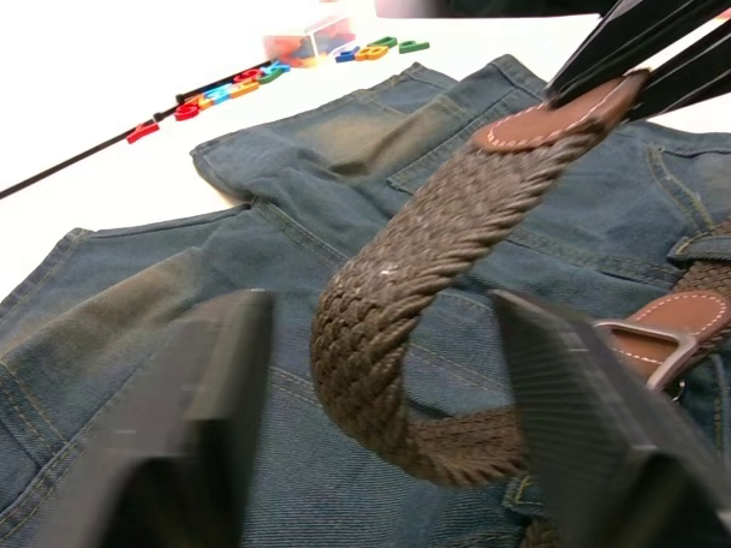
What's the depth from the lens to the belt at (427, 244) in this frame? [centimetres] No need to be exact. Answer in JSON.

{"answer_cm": 10}

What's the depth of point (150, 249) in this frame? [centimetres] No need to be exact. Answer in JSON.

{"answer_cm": 37}

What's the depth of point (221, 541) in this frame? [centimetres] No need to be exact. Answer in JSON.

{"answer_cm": 7}

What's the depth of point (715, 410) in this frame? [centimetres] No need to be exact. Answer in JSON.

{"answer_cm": 17}

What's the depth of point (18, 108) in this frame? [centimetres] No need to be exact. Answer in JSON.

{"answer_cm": 53}

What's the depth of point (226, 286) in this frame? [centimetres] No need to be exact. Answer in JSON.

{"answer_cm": 31}

